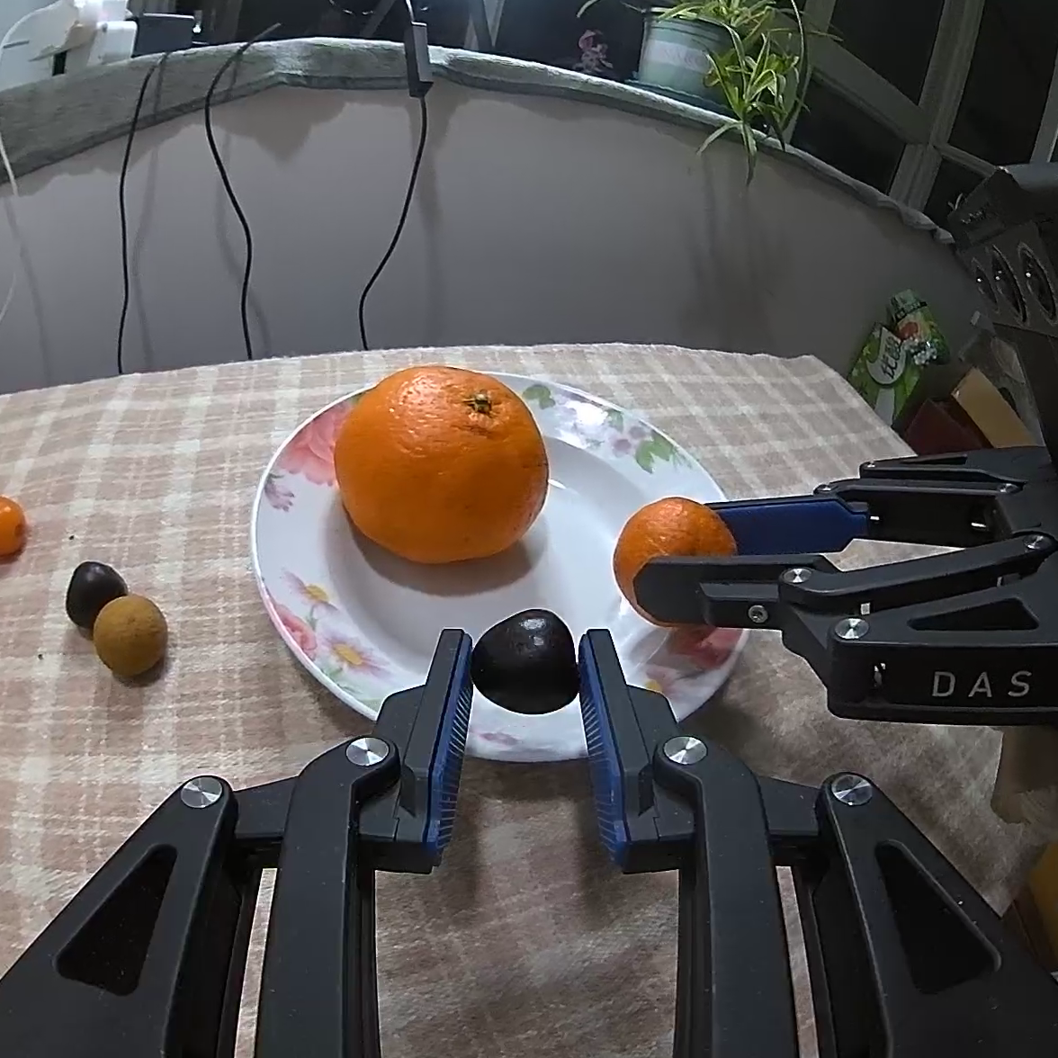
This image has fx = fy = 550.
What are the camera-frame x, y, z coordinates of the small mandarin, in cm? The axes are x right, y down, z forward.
(4.0, 1.1, 15.2)
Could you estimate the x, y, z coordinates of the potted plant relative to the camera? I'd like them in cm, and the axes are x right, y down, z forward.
(16.9, -48.0, 41.3)
